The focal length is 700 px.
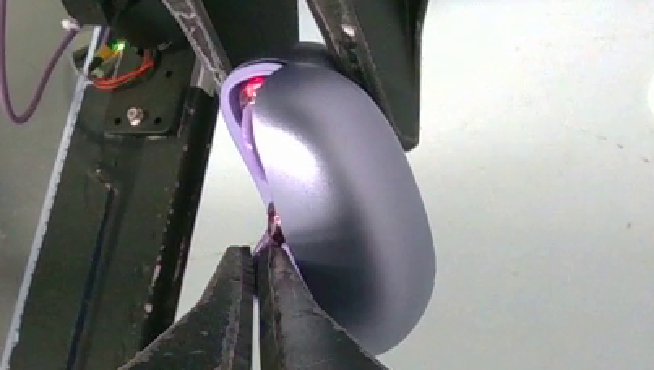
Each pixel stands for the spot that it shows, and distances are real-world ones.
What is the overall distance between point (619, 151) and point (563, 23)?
9.3 centimetres

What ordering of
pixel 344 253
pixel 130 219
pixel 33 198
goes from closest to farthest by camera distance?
pixel 344 253 → pixel 130 219 → pixel 33 198

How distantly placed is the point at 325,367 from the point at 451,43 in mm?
422

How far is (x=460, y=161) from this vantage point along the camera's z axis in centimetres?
45.0

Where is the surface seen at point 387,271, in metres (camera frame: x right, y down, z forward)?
(0.010, 0.016, 0.128)

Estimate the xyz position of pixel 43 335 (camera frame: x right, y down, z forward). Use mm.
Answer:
(-220, 116, 520)

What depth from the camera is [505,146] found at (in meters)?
0.44

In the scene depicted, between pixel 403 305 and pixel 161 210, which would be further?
pixel 161 210

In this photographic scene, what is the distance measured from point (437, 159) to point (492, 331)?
113 millimetres

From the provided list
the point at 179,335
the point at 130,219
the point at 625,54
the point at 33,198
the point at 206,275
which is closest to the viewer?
the point at 179,335

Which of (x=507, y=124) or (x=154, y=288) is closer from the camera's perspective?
(x=507, y=124)

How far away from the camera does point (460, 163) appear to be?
0.45 m

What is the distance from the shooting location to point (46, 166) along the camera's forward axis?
1.907 ft

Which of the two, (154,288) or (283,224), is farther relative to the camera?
(154,288)

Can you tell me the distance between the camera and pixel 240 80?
5.82 inches

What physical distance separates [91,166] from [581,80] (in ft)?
1.22

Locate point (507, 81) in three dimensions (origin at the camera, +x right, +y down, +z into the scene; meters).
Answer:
(0.113, -0.066, 0.456)

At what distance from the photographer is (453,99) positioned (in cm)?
46.5

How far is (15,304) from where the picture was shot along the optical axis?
543 millimetres

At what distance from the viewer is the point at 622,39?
438mm

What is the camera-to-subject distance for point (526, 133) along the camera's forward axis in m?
0.44

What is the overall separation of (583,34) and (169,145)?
30.1cm

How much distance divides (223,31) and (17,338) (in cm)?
45.7
